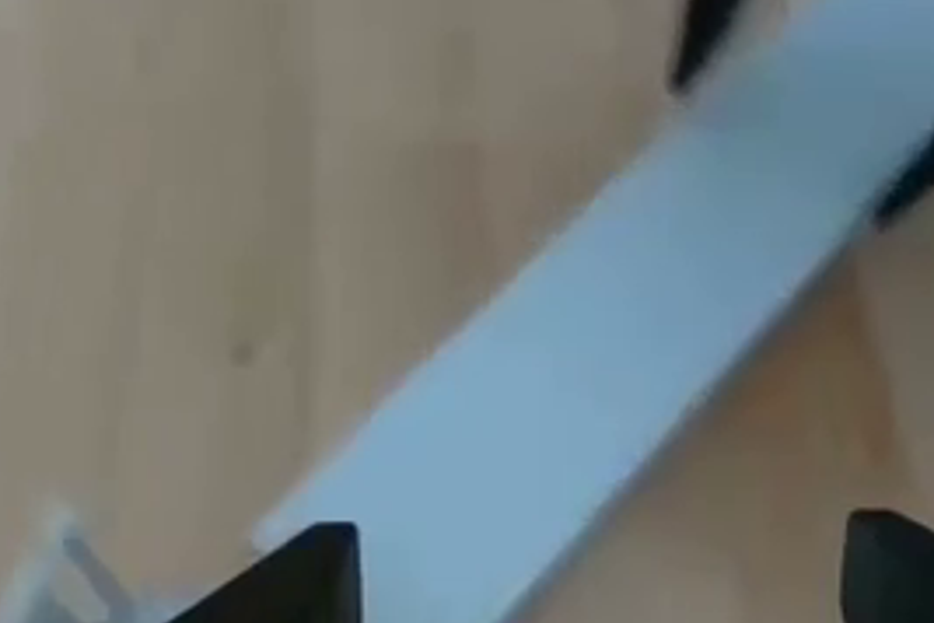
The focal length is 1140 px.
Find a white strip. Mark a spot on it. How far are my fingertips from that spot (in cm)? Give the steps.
Where the fingertips would meet: at (597, 578), depth ≈ 11.0 cm
White strip: at (526, 421), depth ≈ 24.3 cm
Forward = object depth - fingertip depth = 24.3 - 11.0 = 13.3 cm
Right of the fingertips ≈ -0.3 cm
Down from the fingertips ≈ -1.0 cm
Straight-line distance = √(forward² + right² + down²) = √(13.3² + (-0.3)² + (-1.0)²) = 13.3 cm
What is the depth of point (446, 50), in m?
0.30
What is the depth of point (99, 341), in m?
0.26
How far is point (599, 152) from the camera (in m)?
0.29
